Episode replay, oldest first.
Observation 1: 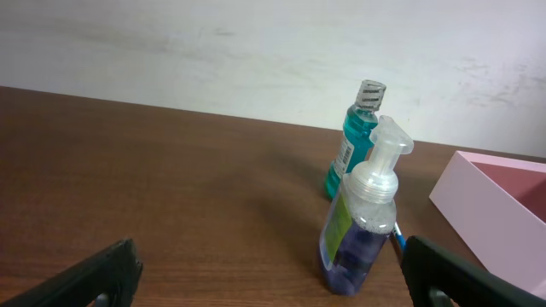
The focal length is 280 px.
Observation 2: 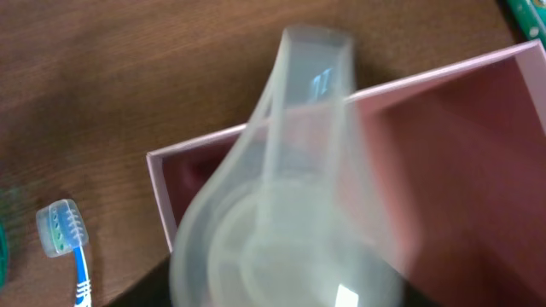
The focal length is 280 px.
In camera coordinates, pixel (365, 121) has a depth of 8.6 in.
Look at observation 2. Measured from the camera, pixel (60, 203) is 7.7 in away.
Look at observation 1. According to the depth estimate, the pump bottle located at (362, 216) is 9.4 in from the camera.
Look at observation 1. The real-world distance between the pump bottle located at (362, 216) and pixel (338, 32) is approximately 16.9 in.
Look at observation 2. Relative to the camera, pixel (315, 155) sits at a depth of 8.5 in.
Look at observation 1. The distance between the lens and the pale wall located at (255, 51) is 21.8 in.
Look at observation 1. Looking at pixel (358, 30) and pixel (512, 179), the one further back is pixel (358, 30).
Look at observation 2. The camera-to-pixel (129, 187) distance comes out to 8.3 in.
